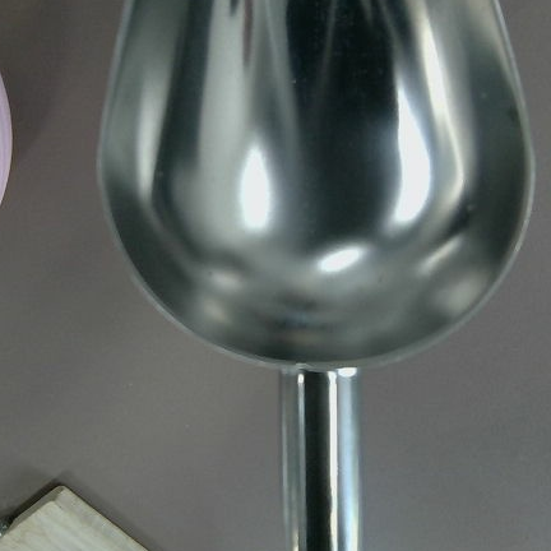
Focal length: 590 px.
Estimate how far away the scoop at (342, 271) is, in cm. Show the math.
Actual span ≈ 8.3 cm
Endpoints: (137, 271), (504, 271)
Span in pixels = 504 − 137 = 367 px
Distance from the camera = focal length × actual span ÷ span in pixels = 590 × 8.3 ÷ 367 = 13.3 cm
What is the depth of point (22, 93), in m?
0.314
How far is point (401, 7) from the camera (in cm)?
14.5
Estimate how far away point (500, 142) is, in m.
0.156
